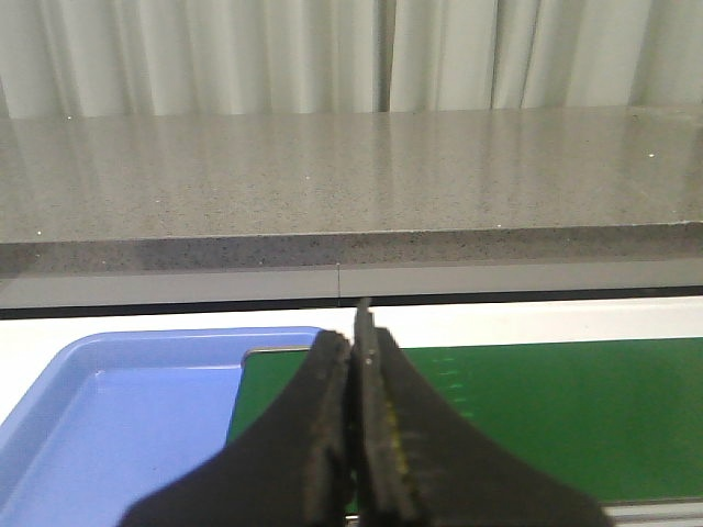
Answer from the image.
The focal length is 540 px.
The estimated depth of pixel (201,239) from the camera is fifty-eight centimetres.
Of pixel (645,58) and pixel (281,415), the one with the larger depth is pixel (645,58).
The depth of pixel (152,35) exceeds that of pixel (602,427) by seventy-one centimetres.
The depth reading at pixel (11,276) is fifty-nine centimetres.
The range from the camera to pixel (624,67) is one hundred eighteen centimetres.
